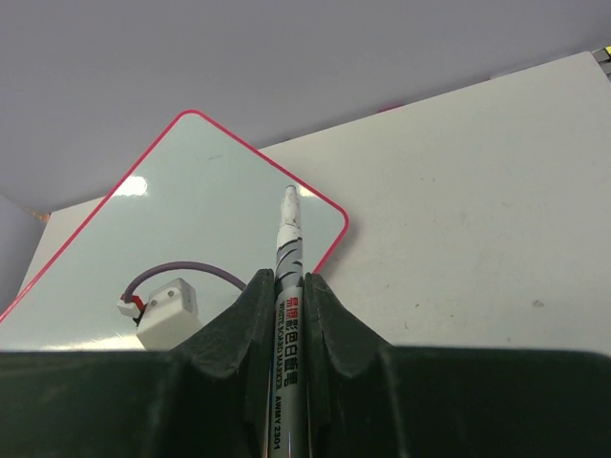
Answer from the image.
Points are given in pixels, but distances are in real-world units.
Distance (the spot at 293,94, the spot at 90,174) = 46.9 centimeters.
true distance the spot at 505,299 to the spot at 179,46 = 56.8 centimeters.
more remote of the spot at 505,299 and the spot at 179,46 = The spot at 179,46.
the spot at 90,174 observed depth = 84.9 centimeters.
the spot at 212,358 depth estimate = 7.3 centimeters.
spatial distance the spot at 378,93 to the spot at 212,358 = 68.2 centimeters.
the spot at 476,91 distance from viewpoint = 66.1 centimeters.
